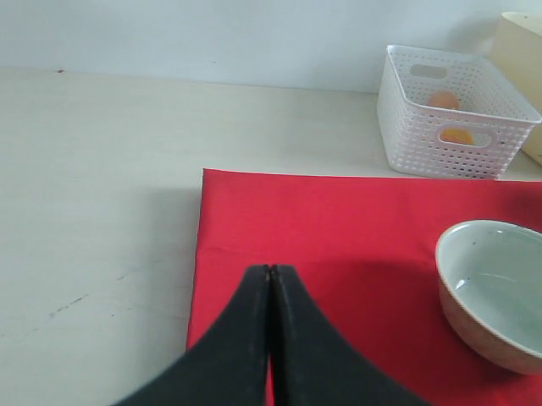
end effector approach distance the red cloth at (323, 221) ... 245mm
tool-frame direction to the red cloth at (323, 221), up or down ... down
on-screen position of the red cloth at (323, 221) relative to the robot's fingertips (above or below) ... above
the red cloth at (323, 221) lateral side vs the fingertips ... right
